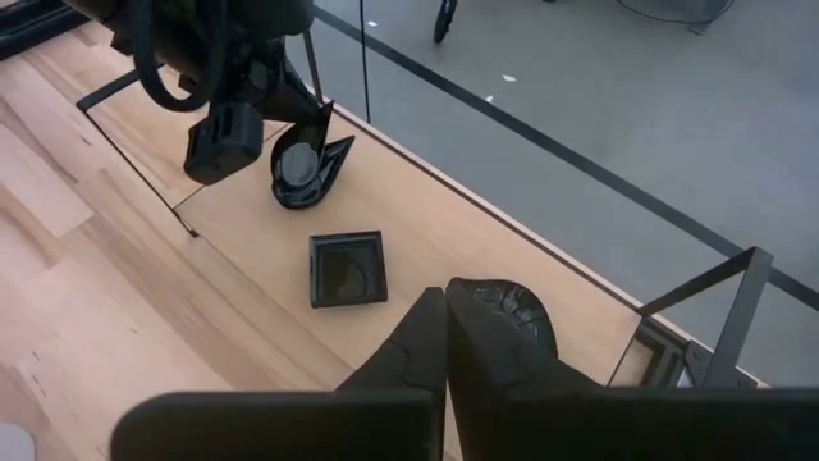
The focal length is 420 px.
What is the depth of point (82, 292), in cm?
39.8
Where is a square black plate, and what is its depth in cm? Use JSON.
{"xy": [348, 275], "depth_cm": 35.4}
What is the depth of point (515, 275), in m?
0.38
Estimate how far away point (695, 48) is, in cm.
201.7
